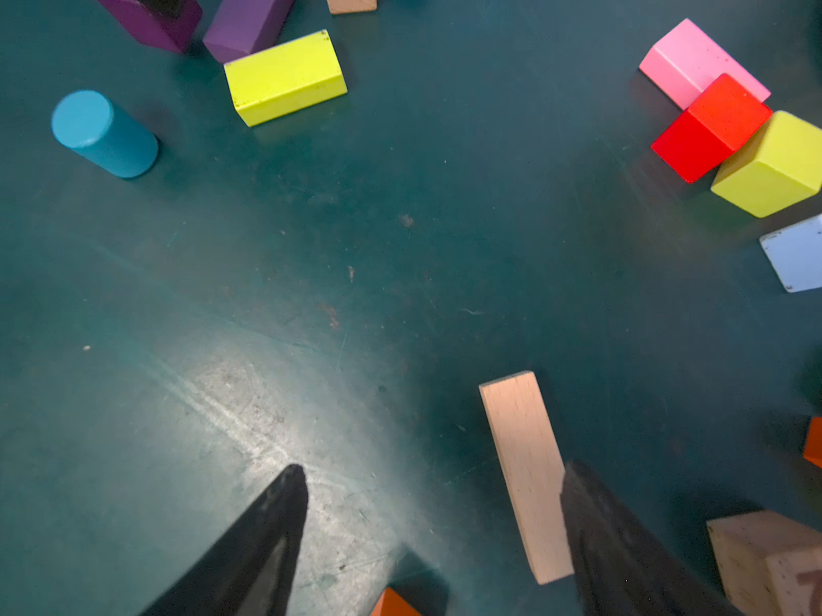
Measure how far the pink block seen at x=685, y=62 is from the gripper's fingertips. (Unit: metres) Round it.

Around 0.24 metres to the pink block seen at x=685, y=62.

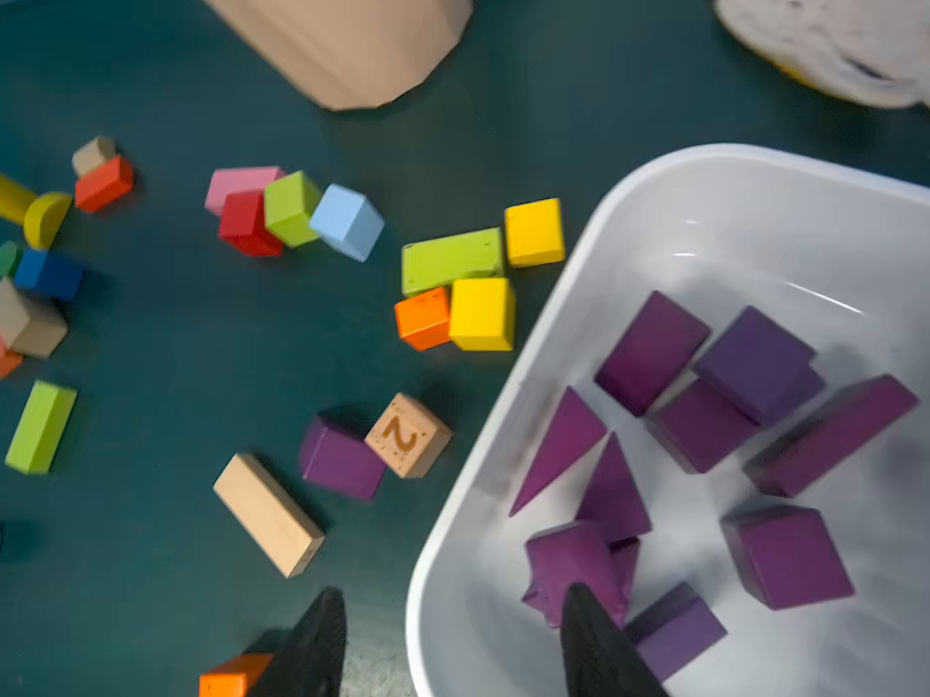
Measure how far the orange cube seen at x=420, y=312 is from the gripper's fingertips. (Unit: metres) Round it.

Around 0.17 metres to the orange cube seen at x=420, y=312.

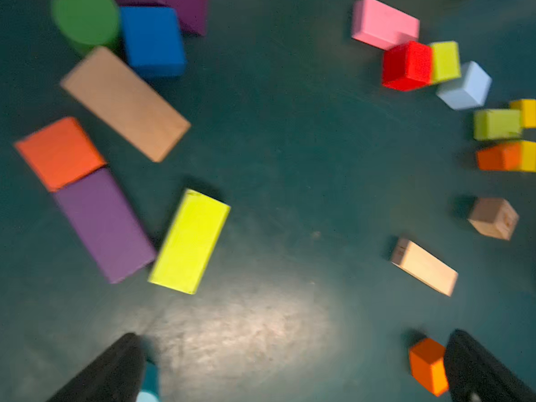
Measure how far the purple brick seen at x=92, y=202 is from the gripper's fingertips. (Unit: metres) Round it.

Around 0.15 metres to the purple brick seen at x=92, y=202.

